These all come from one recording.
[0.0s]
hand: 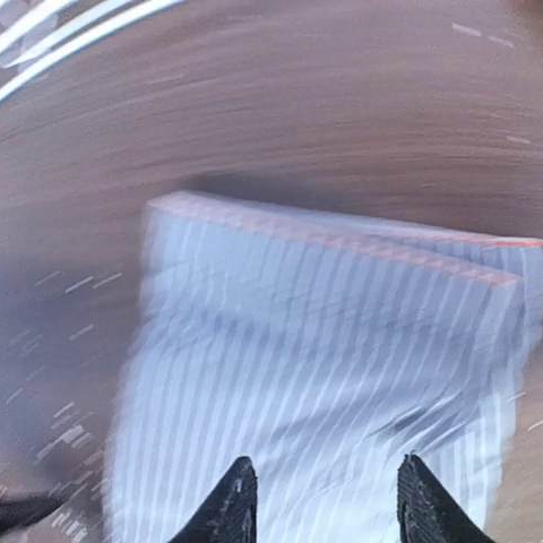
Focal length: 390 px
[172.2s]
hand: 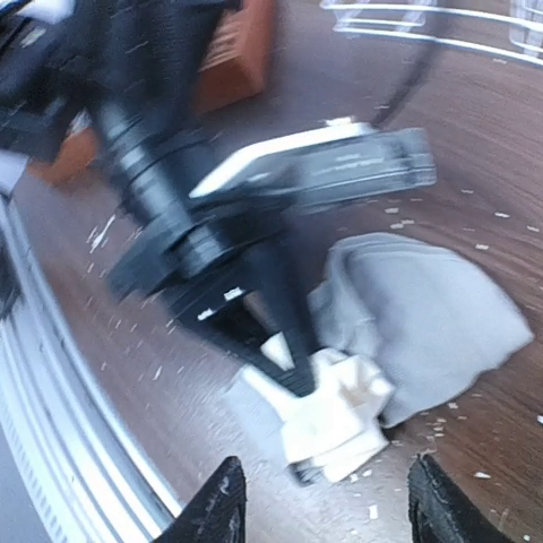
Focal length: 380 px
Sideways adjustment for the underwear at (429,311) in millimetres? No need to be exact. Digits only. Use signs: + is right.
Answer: 59
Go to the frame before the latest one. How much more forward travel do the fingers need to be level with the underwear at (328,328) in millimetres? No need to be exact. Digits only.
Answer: 64
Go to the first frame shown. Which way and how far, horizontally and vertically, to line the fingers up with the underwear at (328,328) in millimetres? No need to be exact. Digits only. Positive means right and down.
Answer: (1, -7)
